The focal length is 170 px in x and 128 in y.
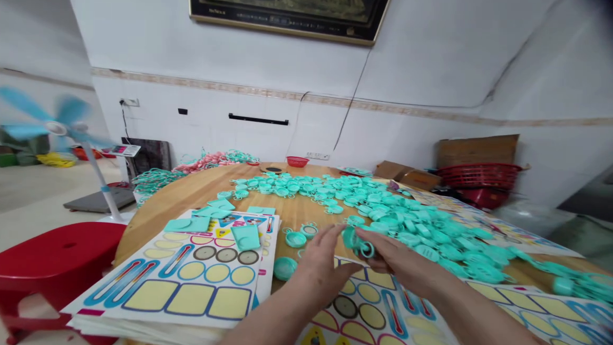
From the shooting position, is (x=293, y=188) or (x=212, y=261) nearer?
(x=212, y=261)

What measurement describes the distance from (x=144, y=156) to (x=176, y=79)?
969 millimetres

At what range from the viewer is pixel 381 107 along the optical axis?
5.393ft

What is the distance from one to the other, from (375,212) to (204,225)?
508 mm

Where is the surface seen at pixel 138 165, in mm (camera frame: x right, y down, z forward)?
(-1685, -95, 1432)

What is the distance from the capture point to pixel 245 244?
0.967ft

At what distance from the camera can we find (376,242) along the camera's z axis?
0.807ft

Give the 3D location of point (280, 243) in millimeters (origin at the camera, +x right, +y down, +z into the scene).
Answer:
(-61, 219, 367)

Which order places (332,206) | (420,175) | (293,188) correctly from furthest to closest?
(420,175)
(293,188)
(332,206)

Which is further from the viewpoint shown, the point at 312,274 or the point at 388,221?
the point at 388,221

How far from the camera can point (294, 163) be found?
115.4 centimetres

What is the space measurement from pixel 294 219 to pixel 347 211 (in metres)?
0.215

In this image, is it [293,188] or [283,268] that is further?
[293,188]

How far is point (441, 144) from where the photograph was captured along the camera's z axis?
6.230ft

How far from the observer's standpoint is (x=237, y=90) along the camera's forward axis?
1.413 metres

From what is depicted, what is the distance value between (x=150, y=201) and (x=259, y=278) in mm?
435

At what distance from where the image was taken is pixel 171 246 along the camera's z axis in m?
0.253

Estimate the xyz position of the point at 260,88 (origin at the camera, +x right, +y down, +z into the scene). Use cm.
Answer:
(-39.7, -94.3, 141.3)

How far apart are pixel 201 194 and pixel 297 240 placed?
385mm

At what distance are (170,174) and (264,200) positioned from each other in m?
1.070

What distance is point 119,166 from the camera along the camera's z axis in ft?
5.087

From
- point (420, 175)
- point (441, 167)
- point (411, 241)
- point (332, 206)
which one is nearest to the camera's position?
point (411, 241)

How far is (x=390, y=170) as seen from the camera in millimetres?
1712
